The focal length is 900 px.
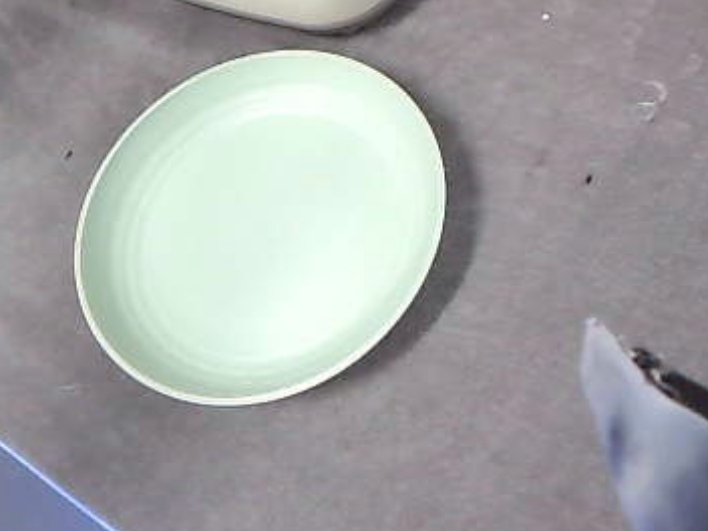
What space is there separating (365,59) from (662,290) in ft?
0.666

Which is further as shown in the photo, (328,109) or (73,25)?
(73,25)

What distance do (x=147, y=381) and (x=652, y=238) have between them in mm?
241

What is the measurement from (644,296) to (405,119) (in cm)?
14.1

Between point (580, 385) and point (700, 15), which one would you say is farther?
point (700, 15)

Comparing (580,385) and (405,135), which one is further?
(405,135)

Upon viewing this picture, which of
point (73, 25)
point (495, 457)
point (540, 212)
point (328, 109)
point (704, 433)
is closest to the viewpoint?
point (704, 433)

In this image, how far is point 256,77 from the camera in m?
0.495

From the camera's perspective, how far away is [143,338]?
0.453 m

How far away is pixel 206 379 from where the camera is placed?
1.431ft

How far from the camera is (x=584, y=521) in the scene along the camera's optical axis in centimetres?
38.2

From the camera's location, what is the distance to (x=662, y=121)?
0.442m

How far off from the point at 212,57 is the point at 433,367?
9.42 inches

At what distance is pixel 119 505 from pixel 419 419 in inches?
5.86

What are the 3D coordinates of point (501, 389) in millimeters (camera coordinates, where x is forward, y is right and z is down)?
(411, 64, 54)

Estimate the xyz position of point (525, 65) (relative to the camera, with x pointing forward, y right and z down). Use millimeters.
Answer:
(475, 90, -105)

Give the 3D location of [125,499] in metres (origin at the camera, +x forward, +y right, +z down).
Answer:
(0.437, -0.109, 0.111)

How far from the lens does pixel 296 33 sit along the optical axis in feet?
1.723

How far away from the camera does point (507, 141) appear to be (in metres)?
0.458

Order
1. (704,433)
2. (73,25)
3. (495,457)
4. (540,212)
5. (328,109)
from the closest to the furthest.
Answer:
(704,433) < (495,457) < (540,212) < (328,109) < (73,25)

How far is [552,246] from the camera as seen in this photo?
0.430m

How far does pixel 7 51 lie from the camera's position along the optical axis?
22.99 inches

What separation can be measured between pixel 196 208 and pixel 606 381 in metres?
0.378
